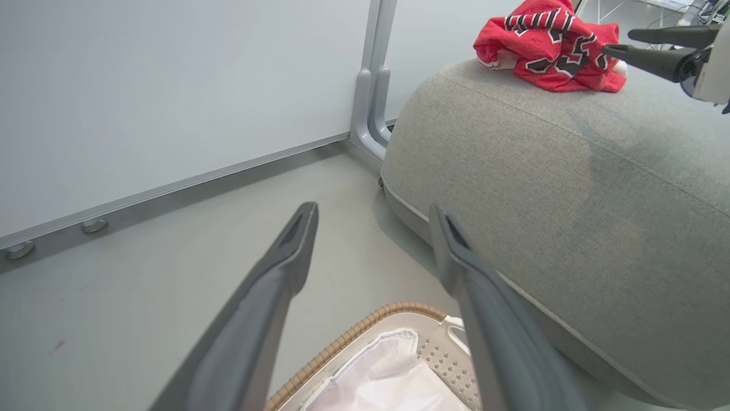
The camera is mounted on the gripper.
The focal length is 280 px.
Q: How far does the metal post at pixel column 362, row 97 sit from the point at column 444, row 57 in metres? Return JSON.
A: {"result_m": 0.314}
Q: the depth at the jersey at pixel column 547, row 48 in metres? Return JSON.
A: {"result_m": 0.313}
Q: For this image, determine the depth of the metal post at pixel column 362, row 97. I need it in metres. Return JSON.
A: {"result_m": 0.626}
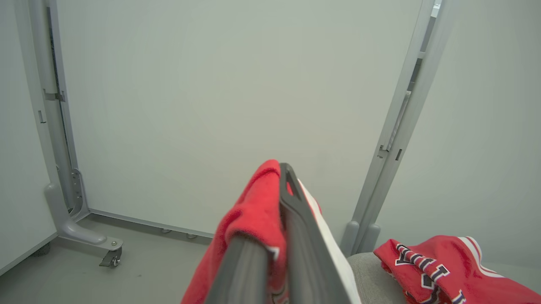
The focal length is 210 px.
Q: How far does the point at column 141, row 234 sit from the point at column 102, row 44 in metres? Return JSON.
A: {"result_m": 0.612}
Q: the depth at the point at column 358, row 109 in metres? Return JSON.
A: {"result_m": 0.523}
Q: For this image, determine the depth of the jersey at pixel column 440, row 270. I need it in metres. Return JSON.
A: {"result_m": 0.245}
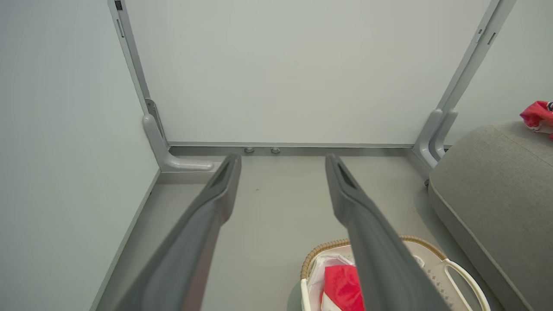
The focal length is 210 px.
Q: How far does the point at column 320, row 24 sit from the point at column 54, row 271 in metres? Return JSON.
A: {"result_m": 0.657}
Q: the depth at the point at column 118, row 213 in metres? Return JSON.
A: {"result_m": 0.392}
Q: For this image, determine the depth of the point at column 320, row 24. I need it in metres. Return JSON.
A: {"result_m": 0.504}
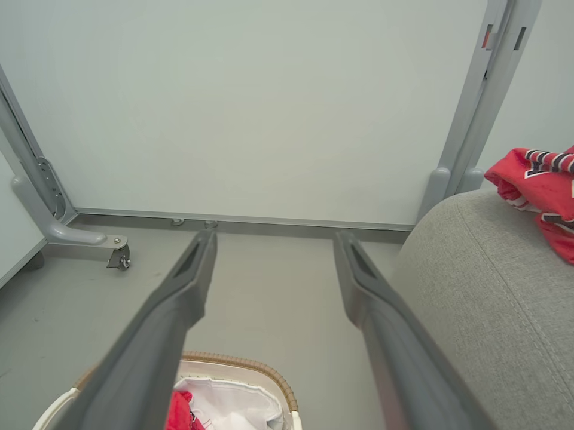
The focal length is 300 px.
Q: How far does the point at column 274, row 71 sit from the seat at pixel column 510, row 311 in metres? Return JSON.
A: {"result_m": 0.475}
Q: the depth at the seat at pixel column 510, row 311 in metres? Return JSON.
A: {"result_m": 0.246}
Q: For this image, determine the depth of the point at column 147, row 236. I need it in metres. Return JSON.
A: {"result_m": 0.758}
